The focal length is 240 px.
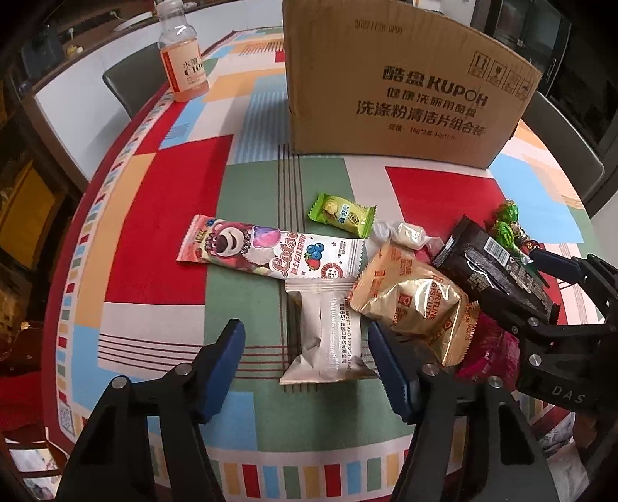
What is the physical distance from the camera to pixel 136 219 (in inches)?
6.88

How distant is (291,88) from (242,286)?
145mm

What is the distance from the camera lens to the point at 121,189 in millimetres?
193

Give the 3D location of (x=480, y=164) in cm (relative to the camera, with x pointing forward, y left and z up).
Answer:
(19.7, -19.6, 11.1)

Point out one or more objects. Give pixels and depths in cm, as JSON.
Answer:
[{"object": "white packet", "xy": [328, 336], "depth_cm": 10.8}, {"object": "desk", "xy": [166, 201], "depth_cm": 18.3}]

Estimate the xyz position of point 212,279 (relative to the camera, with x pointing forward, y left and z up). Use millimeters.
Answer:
(151, 63, -11)

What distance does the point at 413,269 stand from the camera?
12.2cm

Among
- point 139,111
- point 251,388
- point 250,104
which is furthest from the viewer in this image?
point 139,111

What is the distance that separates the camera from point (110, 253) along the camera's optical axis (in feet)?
0.522

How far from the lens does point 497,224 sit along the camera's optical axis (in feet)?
0.490

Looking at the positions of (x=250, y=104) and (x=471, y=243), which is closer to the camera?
(x=471, y=243)

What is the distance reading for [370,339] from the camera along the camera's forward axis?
4.29 inches

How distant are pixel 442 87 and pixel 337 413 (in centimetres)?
24.0

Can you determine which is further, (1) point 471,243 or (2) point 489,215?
(2) point 489,215

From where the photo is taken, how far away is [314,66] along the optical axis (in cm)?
12.1

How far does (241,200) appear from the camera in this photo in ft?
0.593

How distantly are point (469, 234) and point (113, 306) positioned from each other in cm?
28.4

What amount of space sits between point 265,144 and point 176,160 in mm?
98
